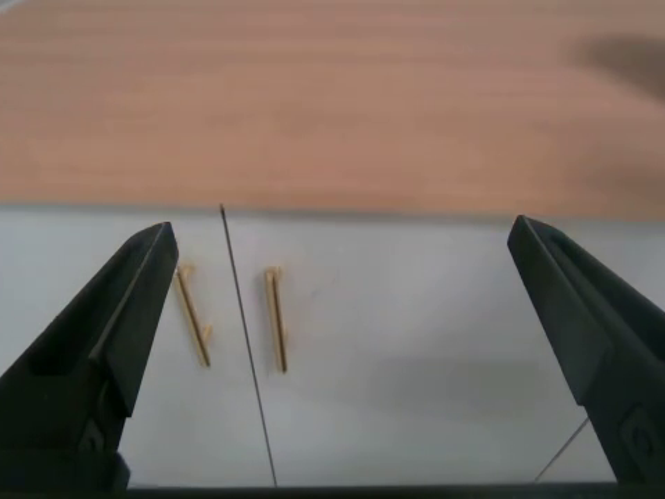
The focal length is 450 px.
Operator: The point at (319, 410) and the point at (29, 257): distance?
A. 39.2 cm B. 67.2 cm C. 115.5 cm D. 22.8 cm
Robot: A.
Operator: Next, the distance between the point at (660, 53) and the point at (349, 54).
A. 38.2 cm B. 74.7 cm
Robot: A.
Operator: please estimate depth for the point at (319, 410)
A. 34.5 cm B. 60.4 cm C. 19.7 cm
Robot: B.
